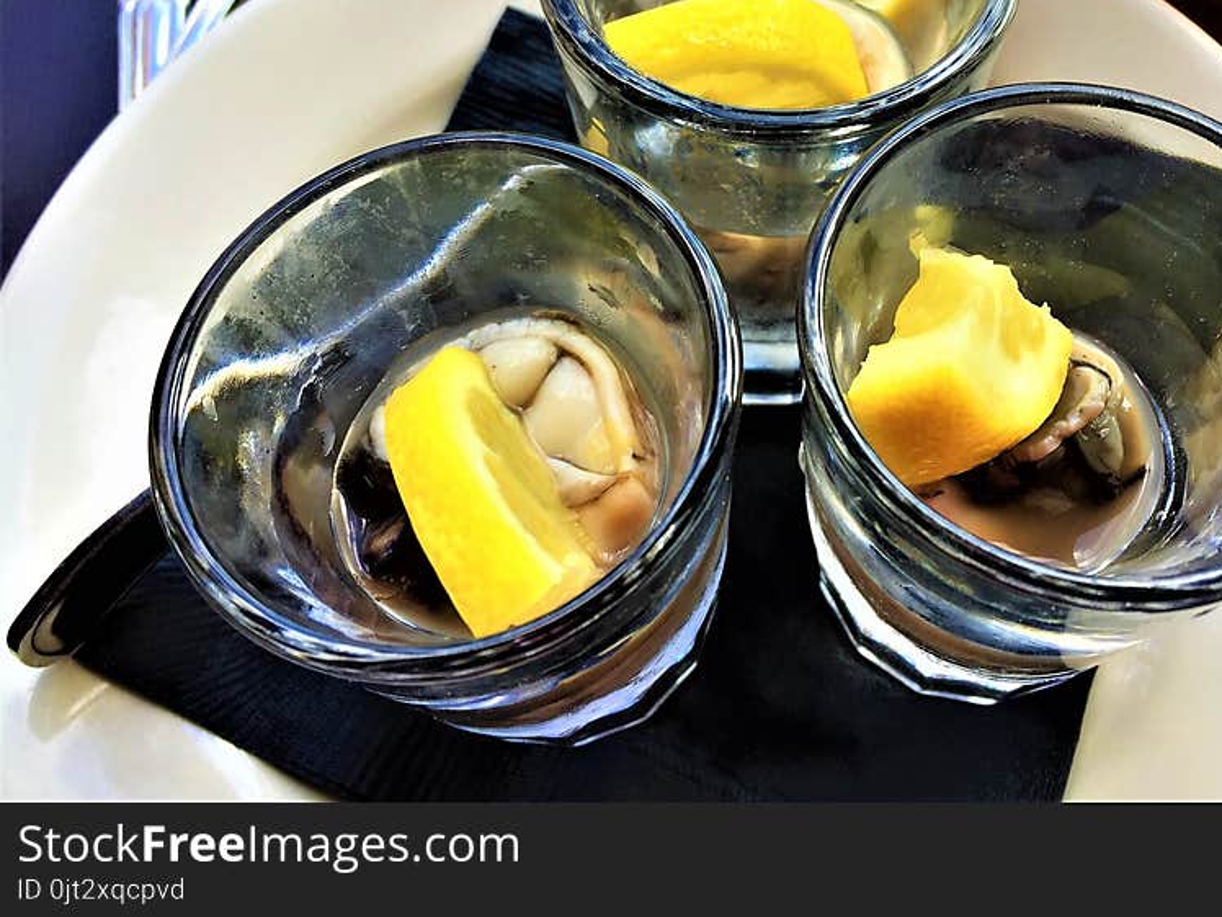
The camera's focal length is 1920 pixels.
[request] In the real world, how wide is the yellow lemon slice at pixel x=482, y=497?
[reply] About 0.016 m across.
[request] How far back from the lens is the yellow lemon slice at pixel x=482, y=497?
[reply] Estimated at 0.211 m.
